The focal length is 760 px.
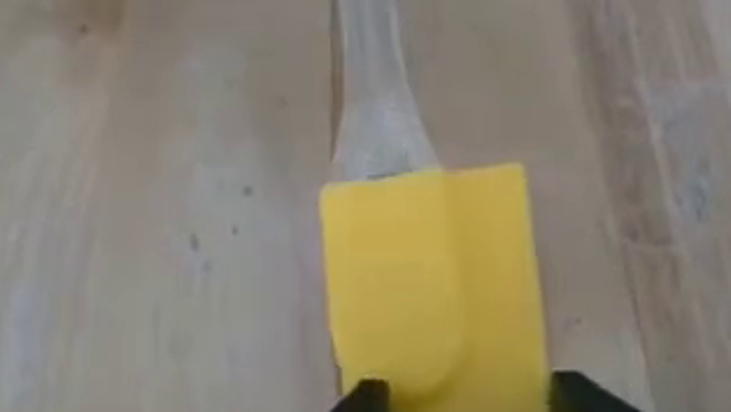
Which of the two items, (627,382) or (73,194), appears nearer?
(627,382)

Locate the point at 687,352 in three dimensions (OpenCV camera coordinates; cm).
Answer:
(3.6, 1.6, 8.2)

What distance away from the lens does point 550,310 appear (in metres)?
0.087

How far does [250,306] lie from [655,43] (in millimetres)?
61

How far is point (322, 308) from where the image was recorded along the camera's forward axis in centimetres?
9.5

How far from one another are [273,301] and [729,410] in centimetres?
5.4

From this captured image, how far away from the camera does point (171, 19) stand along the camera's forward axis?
11.4 cm

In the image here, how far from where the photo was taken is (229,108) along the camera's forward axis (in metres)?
0.106

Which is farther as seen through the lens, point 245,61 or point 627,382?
point 245,61

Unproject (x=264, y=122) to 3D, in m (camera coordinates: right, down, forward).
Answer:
(-0.014, -0.011, 0.104)

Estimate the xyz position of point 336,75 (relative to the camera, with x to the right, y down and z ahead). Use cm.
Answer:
(-0.4, -1.8, 10.6)

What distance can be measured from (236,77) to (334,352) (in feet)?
0.137

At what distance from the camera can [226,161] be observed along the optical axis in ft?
0.335

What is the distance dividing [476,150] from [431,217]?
0.011m

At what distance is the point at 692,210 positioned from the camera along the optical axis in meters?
0.086

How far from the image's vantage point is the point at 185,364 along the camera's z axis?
0.295 ft

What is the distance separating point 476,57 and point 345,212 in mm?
28

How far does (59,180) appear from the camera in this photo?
0.345 ft

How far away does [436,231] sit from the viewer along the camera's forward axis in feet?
0.310
